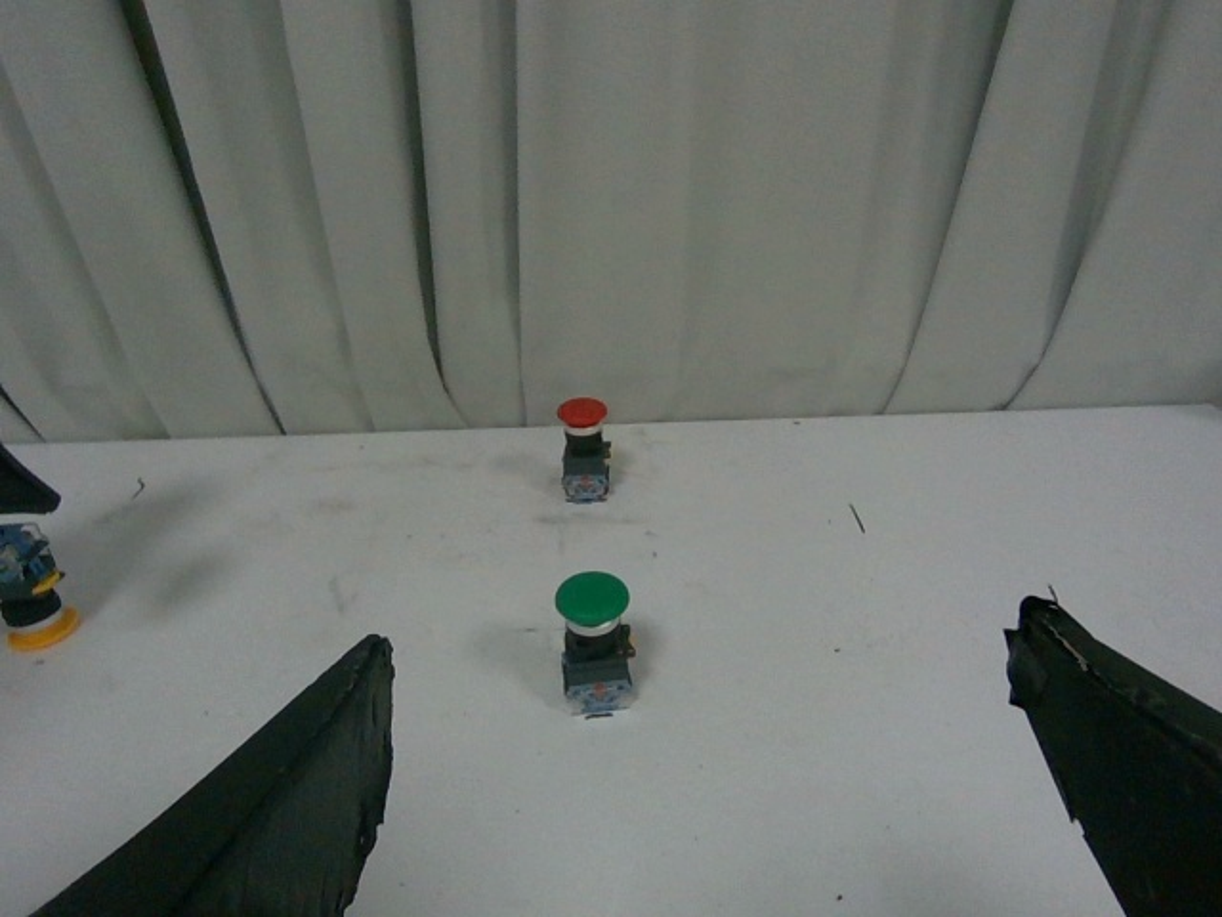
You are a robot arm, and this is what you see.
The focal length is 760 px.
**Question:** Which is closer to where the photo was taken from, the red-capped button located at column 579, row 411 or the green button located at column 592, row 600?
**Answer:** The green button sits closer.

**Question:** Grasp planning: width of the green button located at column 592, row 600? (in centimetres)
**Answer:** Just about 3.7 cm.

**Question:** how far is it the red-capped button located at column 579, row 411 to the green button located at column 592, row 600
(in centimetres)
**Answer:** Roughly 21.8 cm.

